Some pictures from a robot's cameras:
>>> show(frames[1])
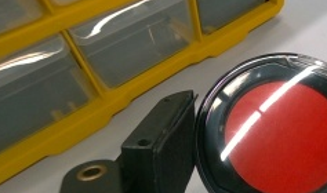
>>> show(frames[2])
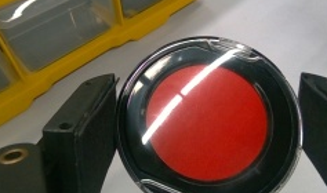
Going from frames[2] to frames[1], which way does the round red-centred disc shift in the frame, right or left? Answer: Right
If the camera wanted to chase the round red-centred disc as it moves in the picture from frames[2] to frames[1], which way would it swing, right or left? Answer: Right
